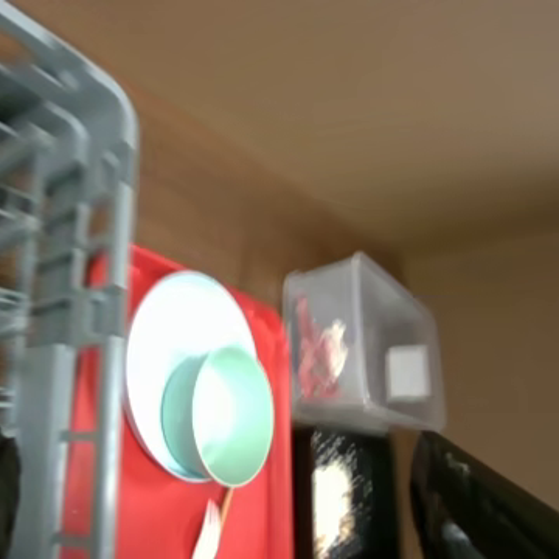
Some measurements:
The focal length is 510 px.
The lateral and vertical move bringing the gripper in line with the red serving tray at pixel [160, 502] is 44 millimeters to the left and 270 millimeters down.
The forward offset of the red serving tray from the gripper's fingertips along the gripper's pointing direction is 217 millimeters.
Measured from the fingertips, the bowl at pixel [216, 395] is 391 millimeters away.
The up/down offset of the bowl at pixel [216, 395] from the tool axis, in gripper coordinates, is 236 millimeters down.
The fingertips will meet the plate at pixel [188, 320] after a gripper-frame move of 26 millimeters to the left, 170 millimeters down and 340 millimeters forward.
